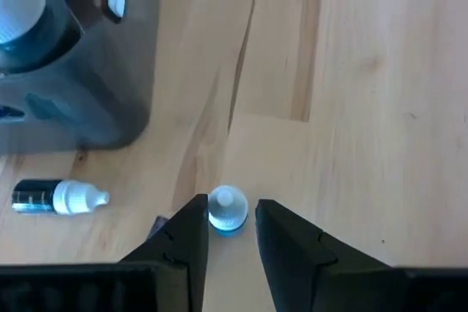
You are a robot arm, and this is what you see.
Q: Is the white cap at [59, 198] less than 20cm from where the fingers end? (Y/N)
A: Y
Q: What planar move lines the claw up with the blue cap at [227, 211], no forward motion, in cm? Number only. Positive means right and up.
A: (-0.2, -0.3)
